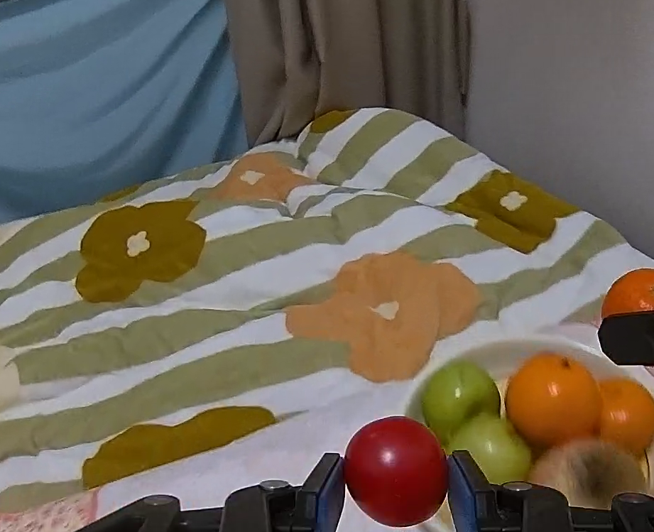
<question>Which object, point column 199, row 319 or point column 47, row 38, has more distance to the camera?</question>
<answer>Point column 47, row 38.</answer>
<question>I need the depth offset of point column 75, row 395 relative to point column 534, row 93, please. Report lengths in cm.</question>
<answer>About -51.3 cm.</answer>
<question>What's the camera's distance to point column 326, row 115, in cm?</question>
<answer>About 124.8 cm.</answer>
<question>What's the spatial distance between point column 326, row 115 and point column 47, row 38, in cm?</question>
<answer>About 77.5 cm.</answer>
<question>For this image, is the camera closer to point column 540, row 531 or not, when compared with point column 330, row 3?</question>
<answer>Yep.</answer>
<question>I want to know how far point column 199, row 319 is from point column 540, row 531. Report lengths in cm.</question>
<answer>About 73.6 cm.</answer>
